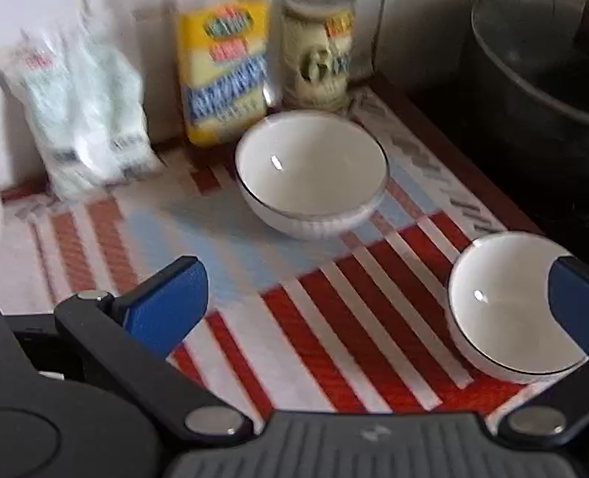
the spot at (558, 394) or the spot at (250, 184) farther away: spot at (250, 184)
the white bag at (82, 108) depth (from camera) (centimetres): 42
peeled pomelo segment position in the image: Not in frame
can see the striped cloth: Yes
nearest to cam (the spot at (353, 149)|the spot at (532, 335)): spot at (532, 335)
